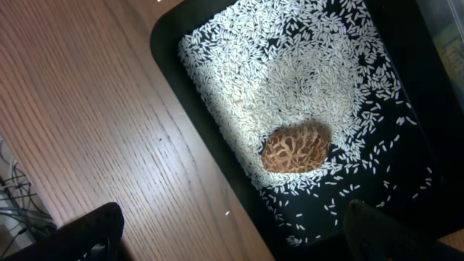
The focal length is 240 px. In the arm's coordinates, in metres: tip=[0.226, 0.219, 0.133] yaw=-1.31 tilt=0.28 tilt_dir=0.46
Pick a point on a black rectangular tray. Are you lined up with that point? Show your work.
Black rectangular tray: at (431, 214)
Going straight down, the gripper lands at: (241, 140)
Gap right in the image ≈ 0.184 m
Gap up in the image ≈ -0.066 m
Image right, in the arm's axes = (cos(yaw), sin(yaw)) = (cos(-1.31), sin(-1.31)) = (0.258, -0.966)
Image up, in the arm's axes = (-sin(yaw), cos(yaw)) = (0.966, 0.258)
Move = gap right × image right + gap up × image up = 0.184 × (0.258, -0.966) + (-0.066) × (0.966, 0.258) = (-0.016, -0.195) m
New position = tip + move = (0.226, 0.219) + (-0.016, -0.195) = (0.210, 0.024) m
Distance to move = √((-0.016)² + (-0.195)²) = 0.196 m
Lined up (within 0.02 m)? 0.196 ≥ 0.02, so no
